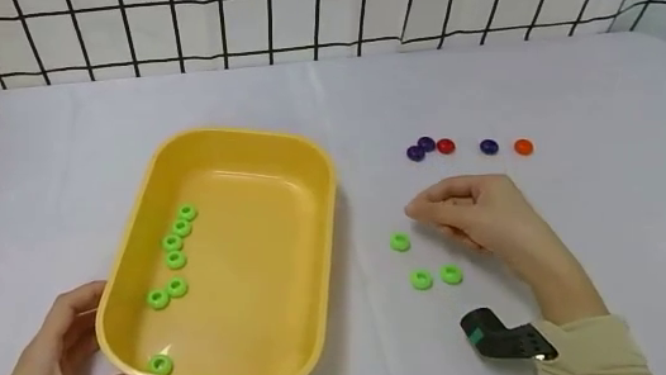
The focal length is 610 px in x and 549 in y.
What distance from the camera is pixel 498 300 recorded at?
546mm

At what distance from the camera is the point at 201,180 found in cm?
58.2

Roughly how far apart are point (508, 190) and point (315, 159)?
0.510 ft

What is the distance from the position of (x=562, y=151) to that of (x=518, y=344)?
245 millimetres

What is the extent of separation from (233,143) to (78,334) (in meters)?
0.21

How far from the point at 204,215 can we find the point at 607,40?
52.7cm

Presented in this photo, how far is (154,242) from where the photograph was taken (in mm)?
525

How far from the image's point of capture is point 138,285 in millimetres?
502

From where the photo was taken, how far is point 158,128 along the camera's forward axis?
630 mm

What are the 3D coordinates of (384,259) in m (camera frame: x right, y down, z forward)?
(0.042, 0.066, 0.562)

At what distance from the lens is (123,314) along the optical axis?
47.6 cm

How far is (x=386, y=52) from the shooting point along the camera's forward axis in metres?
0.71

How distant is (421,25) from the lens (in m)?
0.69

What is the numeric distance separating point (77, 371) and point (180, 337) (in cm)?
8.2

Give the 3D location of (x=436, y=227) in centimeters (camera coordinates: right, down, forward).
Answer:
(8.4, 3.5, 55.2)

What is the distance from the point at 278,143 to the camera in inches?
21.06

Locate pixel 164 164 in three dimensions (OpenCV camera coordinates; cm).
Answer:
(-14.5, -2.1, 51.9)
